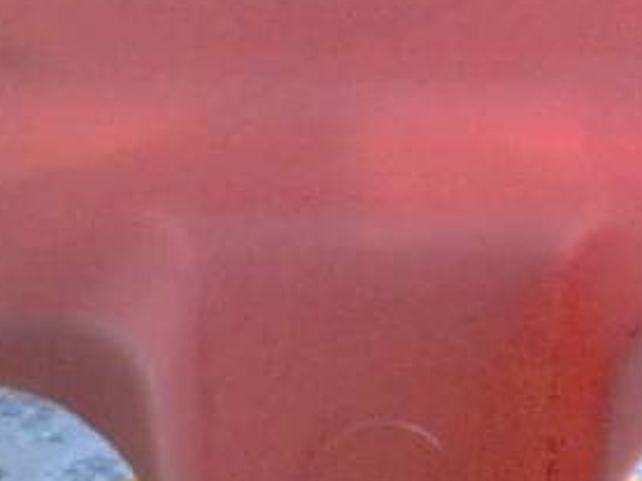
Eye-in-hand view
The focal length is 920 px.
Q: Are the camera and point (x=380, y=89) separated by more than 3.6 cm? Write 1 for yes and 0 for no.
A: 1
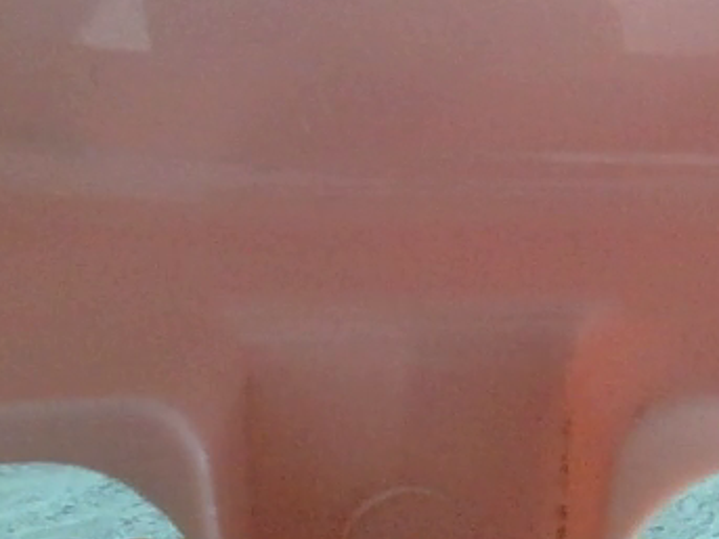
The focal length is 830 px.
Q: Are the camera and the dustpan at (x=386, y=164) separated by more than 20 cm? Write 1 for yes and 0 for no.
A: 0
